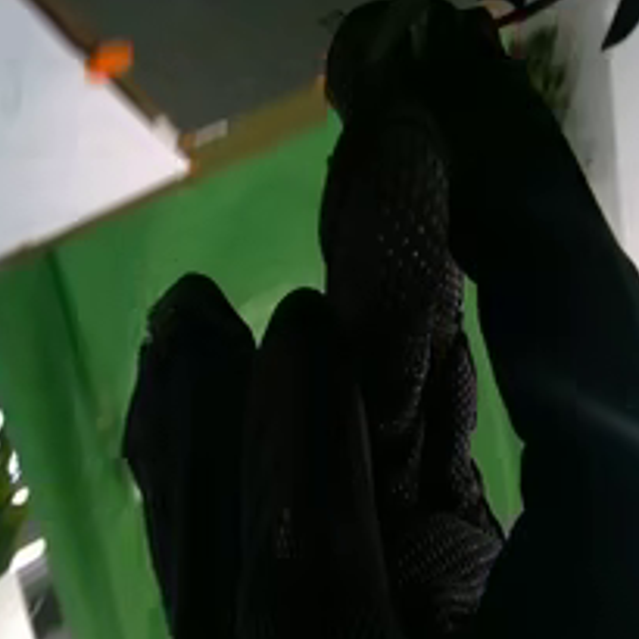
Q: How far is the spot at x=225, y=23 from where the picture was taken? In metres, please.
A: roughly 0.165 metres
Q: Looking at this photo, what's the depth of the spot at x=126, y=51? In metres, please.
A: roughly 0.154 metres
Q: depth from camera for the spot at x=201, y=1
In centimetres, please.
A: roughly 14.6 centimetres
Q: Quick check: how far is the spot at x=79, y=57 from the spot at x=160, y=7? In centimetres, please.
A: roughly 3.8 centimetres
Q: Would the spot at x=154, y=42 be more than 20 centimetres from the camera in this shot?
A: no
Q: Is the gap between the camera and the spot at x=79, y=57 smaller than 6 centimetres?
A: no
